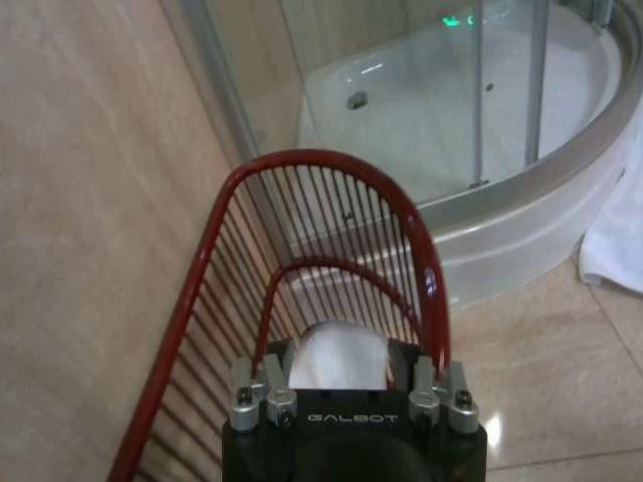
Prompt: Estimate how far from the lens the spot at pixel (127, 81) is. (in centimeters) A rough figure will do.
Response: Approximately 31 centimeters.

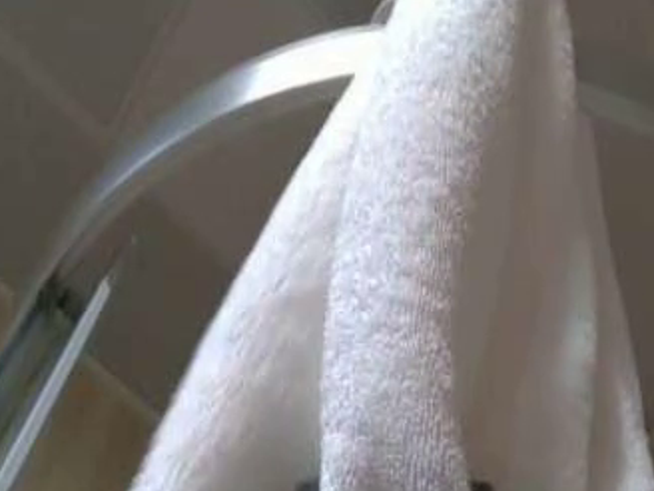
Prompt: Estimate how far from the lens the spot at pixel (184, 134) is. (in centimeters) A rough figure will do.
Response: Approximately 51 centimeters.

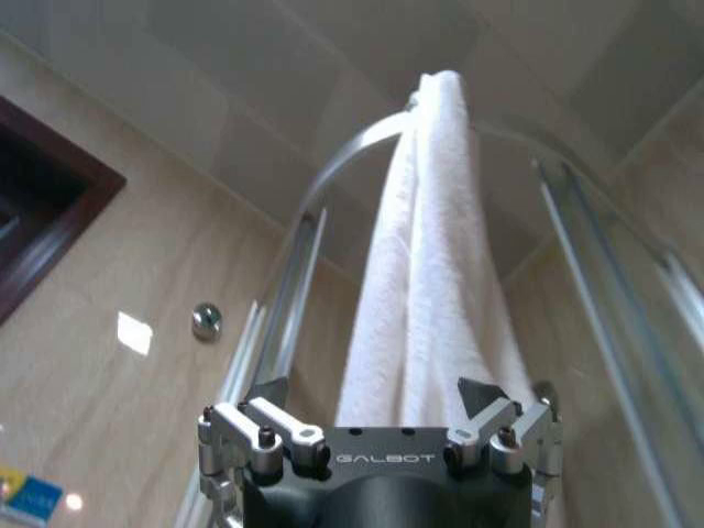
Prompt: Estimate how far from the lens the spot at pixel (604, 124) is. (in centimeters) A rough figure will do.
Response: Approximately 112 centimeters.

